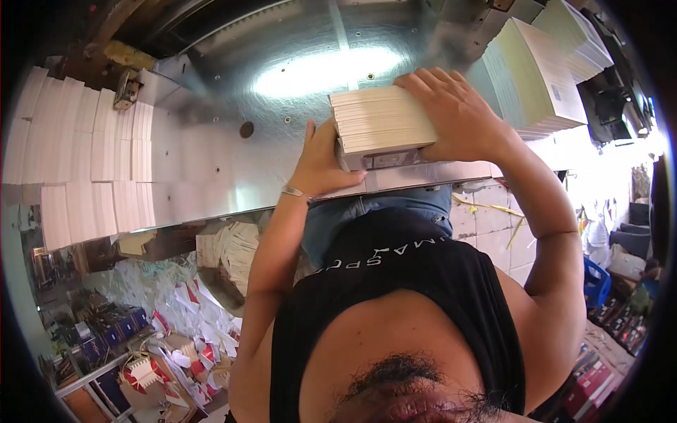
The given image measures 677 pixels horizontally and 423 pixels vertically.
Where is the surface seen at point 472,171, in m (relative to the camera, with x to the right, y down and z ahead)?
(0.288, -0.084, 0.380)

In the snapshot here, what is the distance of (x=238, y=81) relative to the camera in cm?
43.9

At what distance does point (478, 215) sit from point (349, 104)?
3.782 ft

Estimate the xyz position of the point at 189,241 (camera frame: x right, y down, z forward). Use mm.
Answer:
(-639, 134, 819)

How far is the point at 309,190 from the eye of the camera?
373 mm

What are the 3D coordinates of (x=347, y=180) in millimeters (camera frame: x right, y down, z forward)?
(26, -55, 375)

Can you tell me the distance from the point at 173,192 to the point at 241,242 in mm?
313

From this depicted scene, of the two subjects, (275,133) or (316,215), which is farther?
(316,215)

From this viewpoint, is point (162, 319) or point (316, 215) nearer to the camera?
point (316, 215)

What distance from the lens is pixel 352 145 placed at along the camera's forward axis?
0.265 m

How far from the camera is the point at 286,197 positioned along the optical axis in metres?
0.383

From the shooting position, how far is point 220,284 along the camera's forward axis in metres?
0.783

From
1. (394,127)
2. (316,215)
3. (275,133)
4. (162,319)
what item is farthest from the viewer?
(162,319)

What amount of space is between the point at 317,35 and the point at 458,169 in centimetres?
43.8

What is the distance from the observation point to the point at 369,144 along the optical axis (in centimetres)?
26.2

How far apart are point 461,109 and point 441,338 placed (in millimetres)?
238

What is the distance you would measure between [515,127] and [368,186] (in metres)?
0.348

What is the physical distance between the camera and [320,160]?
369mm

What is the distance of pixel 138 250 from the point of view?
61.6 cm

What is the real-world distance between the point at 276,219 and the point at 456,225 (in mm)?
1076

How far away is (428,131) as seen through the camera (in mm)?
244

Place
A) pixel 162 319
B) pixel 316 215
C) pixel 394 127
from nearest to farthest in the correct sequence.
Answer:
pixel 394 127, pixel 316 215, pixel 162 319
